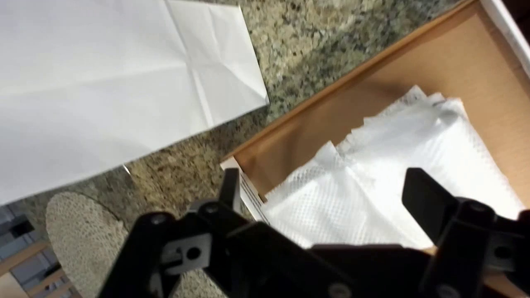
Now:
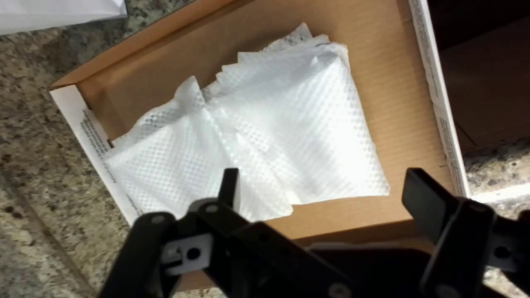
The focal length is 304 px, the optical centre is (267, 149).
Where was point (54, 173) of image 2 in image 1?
hidden
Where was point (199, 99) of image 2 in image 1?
[338, 158]
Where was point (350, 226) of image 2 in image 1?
hidden
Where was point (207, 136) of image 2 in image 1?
[344, 185]
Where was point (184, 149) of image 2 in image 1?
[326, 197]
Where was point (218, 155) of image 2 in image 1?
[359, 200]
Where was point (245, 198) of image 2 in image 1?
[384, 234]
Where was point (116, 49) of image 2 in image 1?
[266, 129]
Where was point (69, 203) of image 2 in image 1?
hidden
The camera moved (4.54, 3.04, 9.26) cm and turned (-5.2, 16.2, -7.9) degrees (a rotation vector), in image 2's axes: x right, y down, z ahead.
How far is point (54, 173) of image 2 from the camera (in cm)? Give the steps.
Same point in image 1: hidden, so can't triangulate
Depth ≈ 42.0 cm
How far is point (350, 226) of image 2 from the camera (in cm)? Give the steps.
Same point in image 1: hidden, so can't triangulate
Depth ≈ 36.9 cm
